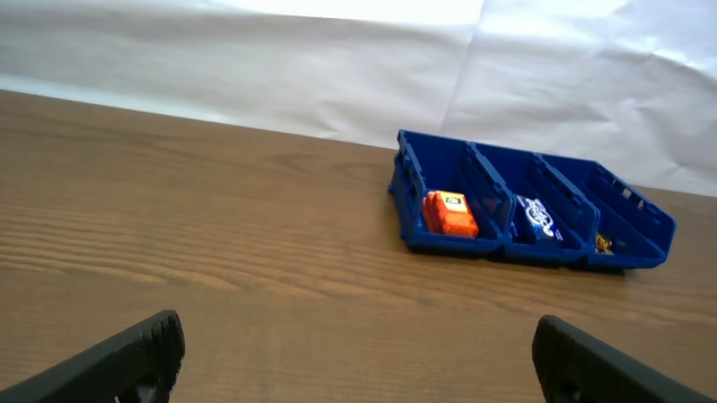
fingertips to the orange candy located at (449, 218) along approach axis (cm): 27
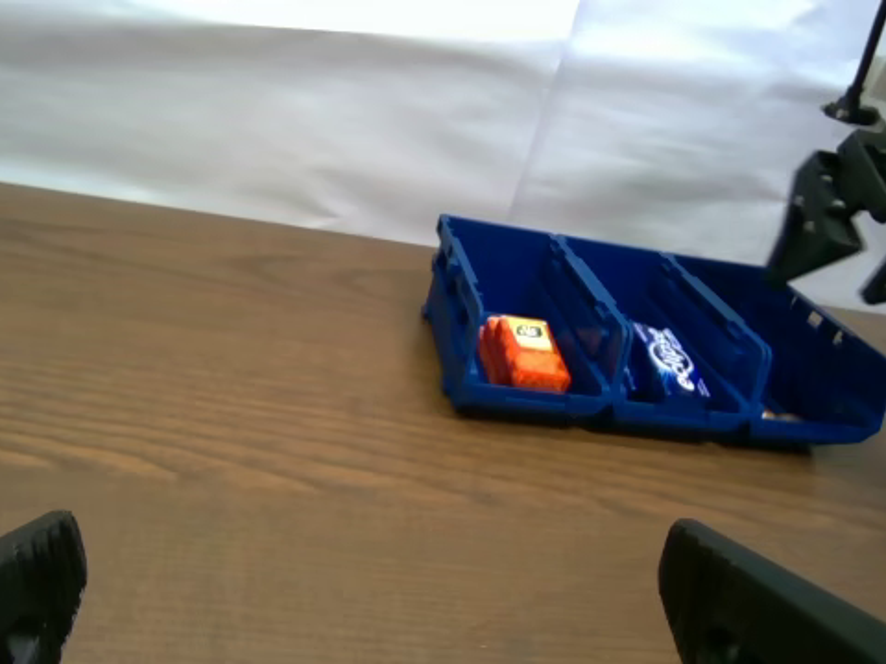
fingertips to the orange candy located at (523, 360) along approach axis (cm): 27
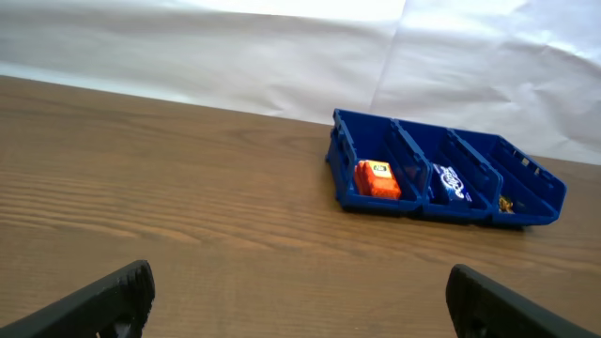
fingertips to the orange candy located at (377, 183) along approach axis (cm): 27
